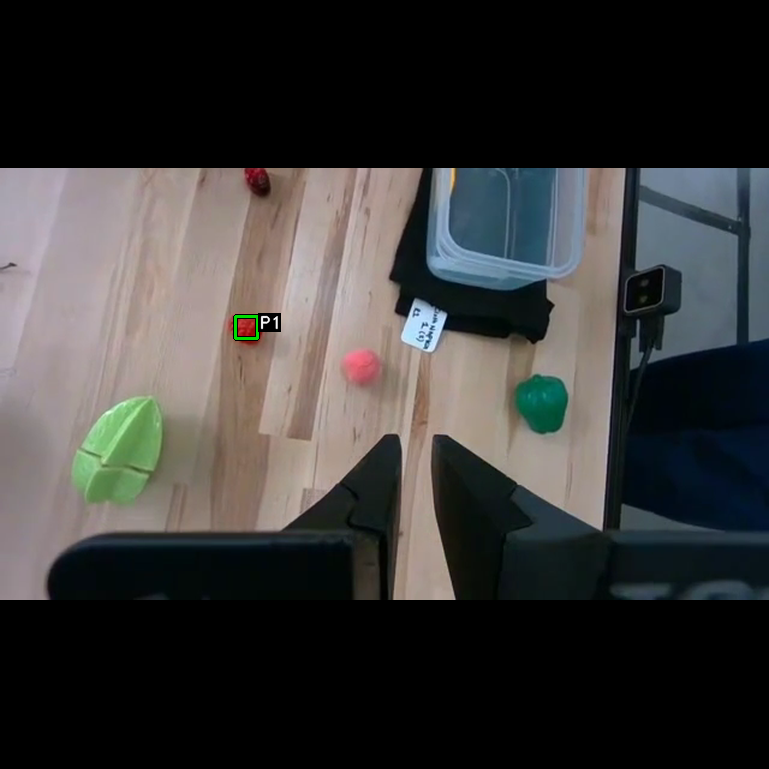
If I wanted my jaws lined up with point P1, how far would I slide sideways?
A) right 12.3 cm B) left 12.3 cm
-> B)
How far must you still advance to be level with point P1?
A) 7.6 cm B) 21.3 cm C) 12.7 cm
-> B)
